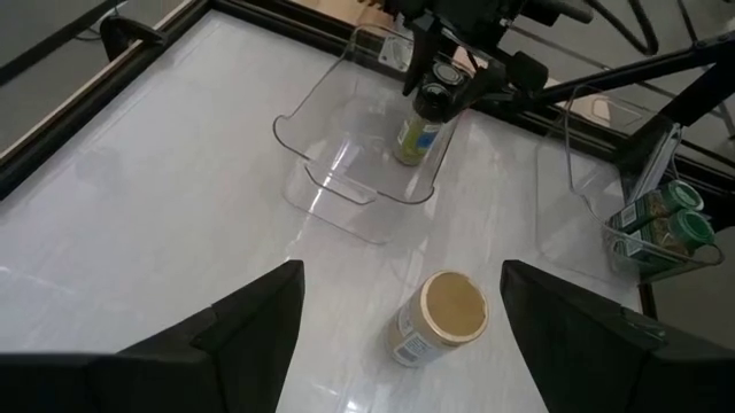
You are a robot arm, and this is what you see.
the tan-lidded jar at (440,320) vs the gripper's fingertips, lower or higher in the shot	lower
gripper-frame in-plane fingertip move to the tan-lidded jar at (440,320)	4.3 centimetres right, 12.3 centimetres down
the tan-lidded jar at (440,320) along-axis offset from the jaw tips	14.5 centimetres
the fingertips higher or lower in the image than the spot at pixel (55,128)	lower
